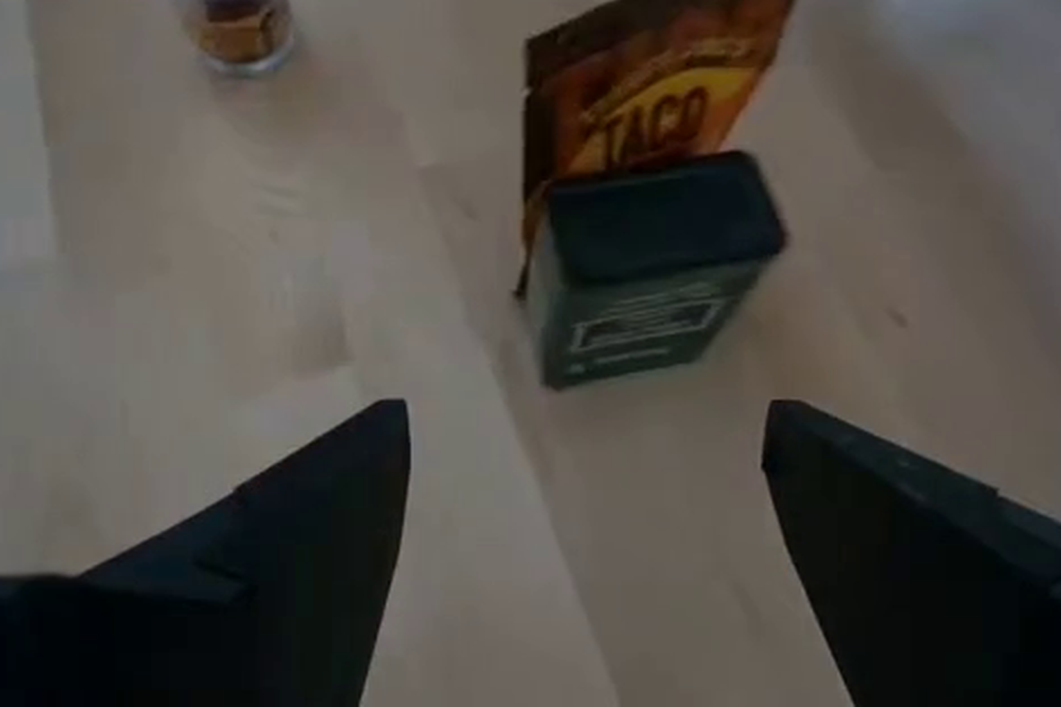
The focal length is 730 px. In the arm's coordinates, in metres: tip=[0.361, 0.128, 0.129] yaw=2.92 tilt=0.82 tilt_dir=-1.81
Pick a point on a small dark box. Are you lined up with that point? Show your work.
Small dark box: at (660, 267)
Spot straight below the gripper: (546, 552)
Offset right in the picture ≈ 0.024 m
Offset up in the picture ≈ 0.055 m
Picture right, in the arm's axes = (cos(yaw), sin(yaw)) = (cos(2.92), sin(2.92)) = (-0.976, 0.220)
Picture up, in the arm's axes = (-sin(yaw), cos(yaw)) = (-0.220, -0.976)
Move = offset right × picture right + offset up × picture up = 0.024 × (-0.976, 0.220) + 0.055 × (-0.220, -0.976) = (-0.036, -0.048) m
Target = tip + move = (0.361, 0.128) + (-0.036, -0.048) = (0.325, 0.080) m
Distance to move = √((-0.036)² + (-0.048)²) = 0.060 m
Lined up (within 0.02 m)? 0.060 ≥ 0.02, so no
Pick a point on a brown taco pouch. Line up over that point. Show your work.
Brown taco pouch: at (660, 84)
Spot straight below the gripper: (546, 552)
Offset right in the picture ≈ 0.023 m
Offset up in the picture ≈ 0.096 m
Picture right, in the arm's axes = (cos(yaw), sin(yaw)) = (cos(2.92), sin(2.92)) = (-0.976, 0.220)
Picture up, in the arm's axes = (-sin(yaw), cos(yaw)) = (-0.220, -0.976)
Move = offset right × picture right + offset up × picture up = 0.023 × (-0.976, 0.220) + 0.096 × (-0.220, -0.976) = (-0.044, -0.089) m
Target = tip + move = (0.361, 0.128) + (-0.044, -0.089) = (0.317, 0.039) m
Distance to move = √((-0.044)² + (-0.089)²) = 0.099 m
Lined up already (within 0.02 m)? 0.099 ≥ 0.02, so no
